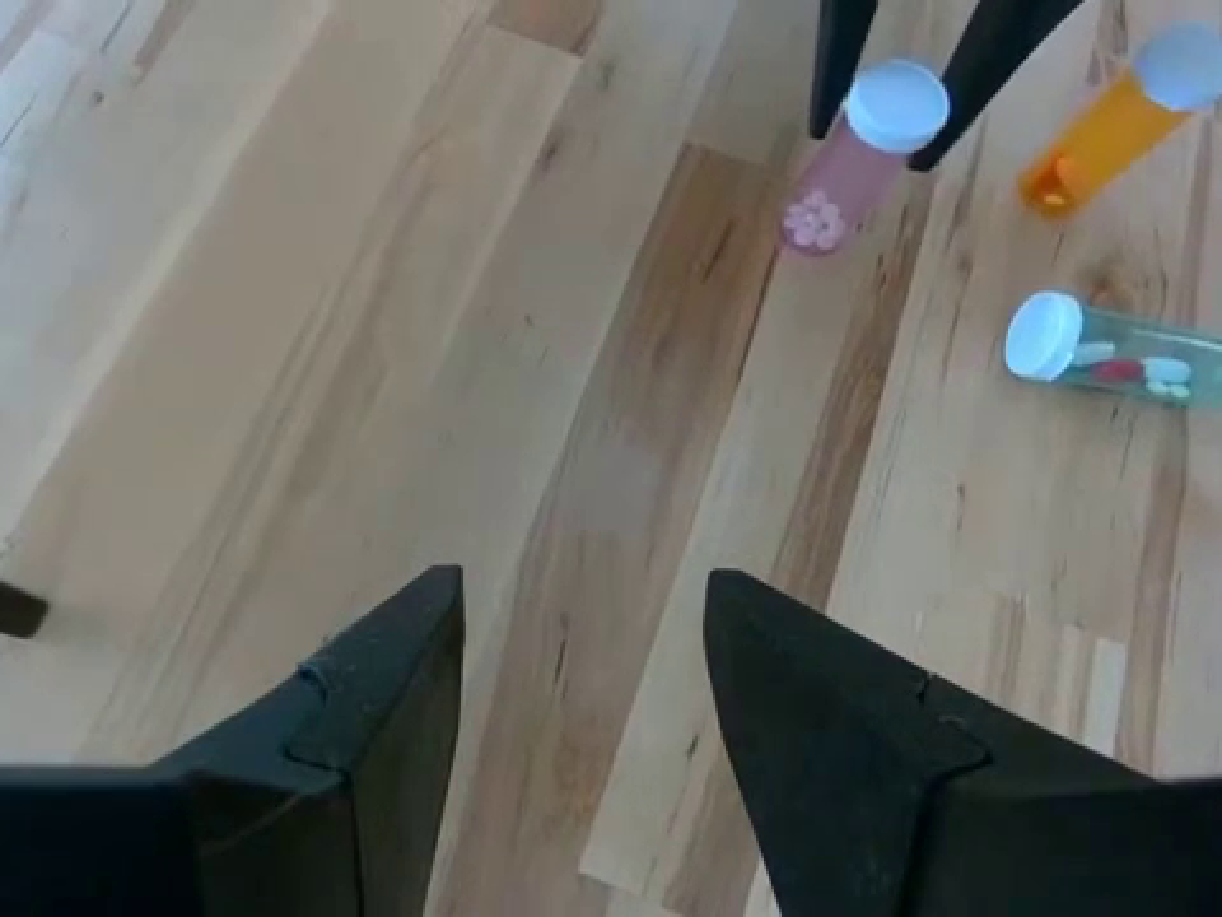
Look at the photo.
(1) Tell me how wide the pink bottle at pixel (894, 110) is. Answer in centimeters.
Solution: 2.2 cm.
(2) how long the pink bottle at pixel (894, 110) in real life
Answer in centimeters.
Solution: 6.7 cm.
